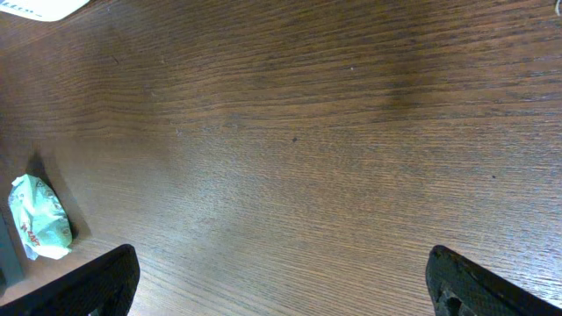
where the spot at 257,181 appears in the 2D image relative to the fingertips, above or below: above
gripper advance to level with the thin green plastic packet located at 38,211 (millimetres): 224
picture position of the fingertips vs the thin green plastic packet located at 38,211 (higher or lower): lower
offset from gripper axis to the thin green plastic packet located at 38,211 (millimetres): left: 308, down: 142
